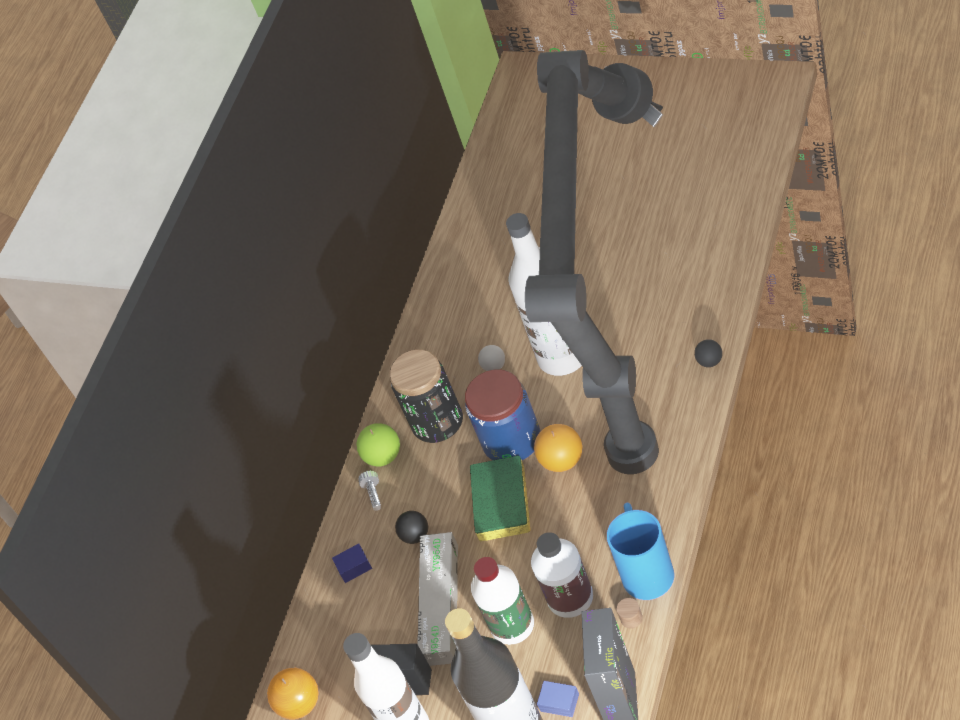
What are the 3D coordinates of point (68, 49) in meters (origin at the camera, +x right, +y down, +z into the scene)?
(-1.043, -0.787, 4.478)

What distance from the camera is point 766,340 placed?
11.235 feet

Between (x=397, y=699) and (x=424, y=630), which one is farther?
(x=424, y=630)

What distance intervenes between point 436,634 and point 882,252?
1.551 meters

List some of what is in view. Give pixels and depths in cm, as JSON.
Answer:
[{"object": "cylinder", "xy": [629, 613], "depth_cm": 227.9}, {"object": "box", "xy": [608, 666], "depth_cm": 207.8}]

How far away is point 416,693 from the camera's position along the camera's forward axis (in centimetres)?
230.8

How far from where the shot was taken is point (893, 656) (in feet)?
9.761

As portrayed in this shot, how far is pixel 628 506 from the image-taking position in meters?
2.295

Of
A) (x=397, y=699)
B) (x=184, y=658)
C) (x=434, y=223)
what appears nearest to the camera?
(x=397, y=699)

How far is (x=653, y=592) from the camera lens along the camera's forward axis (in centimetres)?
230.2

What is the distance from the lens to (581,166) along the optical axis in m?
2.805

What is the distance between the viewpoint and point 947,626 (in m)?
2.984

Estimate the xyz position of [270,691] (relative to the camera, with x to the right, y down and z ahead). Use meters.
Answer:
(-0.273, 0.433, 2.307)

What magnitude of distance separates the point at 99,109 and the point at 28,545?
137.4cm

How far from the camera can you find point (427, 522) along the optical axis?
8.015ft

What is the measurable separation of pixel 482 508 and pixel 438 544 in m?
0.081

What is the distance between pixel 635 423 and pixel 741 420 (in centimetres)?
99.2

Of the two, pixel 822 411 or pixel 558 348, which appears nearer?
pixel 558 348
